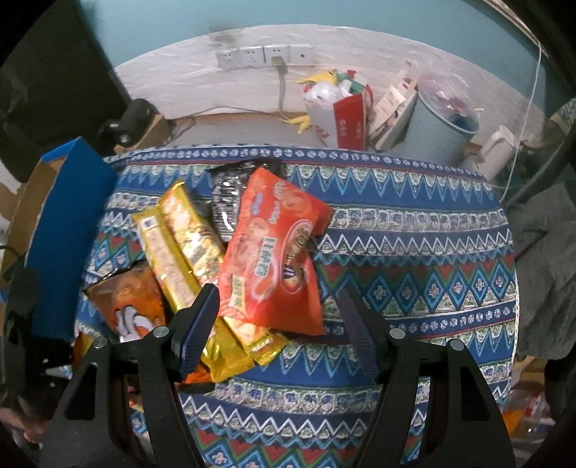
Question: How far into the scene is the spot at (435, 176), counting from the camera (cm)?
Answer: Approximately 23.5 centimetres

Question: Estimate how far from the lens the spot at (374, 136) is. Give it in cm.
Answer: Approximately 67.7 centimetres

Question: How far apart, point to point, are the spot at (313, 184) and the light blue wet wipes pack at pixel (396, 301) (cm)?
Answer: No light blue wet wipes pack visible

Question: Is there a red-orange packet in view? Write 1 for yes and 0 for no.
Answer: 1

